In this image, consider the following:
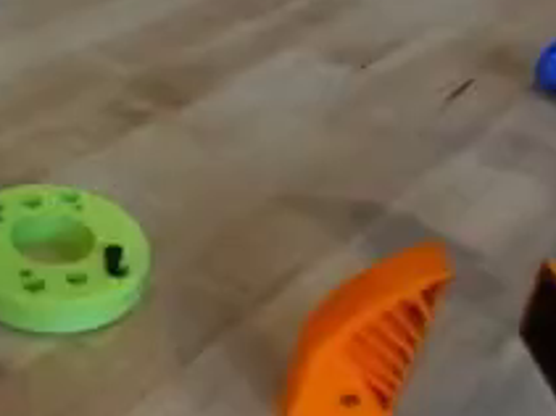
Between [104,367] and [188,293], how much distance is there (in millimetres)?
65

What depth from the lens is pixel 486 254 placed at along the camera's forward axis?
52.3 centimetres

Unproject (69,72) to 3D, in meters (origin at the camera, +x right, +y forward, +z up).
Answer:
(-0.131, 0.596, 0.086)

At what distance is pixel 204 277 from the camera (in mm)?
455

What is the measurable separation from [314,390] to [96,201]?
14.4 cm

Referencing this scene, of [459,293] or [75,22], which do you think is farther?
[75,22]

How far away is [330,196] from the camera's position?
538mm

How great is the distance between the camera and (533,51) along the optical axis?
763mm

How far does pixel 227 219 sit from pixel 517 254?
151mm

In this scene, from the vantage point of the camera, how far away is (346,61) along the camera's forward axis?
26.93 inches

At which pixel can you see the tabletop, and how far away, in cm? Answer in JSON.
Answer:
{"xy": [256, 56], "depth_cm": 66.5}

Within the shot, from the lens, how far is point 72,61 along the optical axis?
60.7 cm

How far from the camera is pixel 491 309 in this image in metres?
0.485

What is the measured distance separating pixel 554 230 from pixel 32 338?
0.300 m

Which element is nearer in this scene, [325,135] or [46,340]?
[46,340]

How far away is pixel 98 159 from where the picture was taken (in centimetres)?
52.0

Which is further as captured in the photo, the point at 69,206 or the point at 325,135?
the point at 325,135

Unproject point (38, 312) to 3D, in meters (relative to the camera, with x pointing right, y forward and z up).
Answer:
(-0.099, 0.387, -0.043)
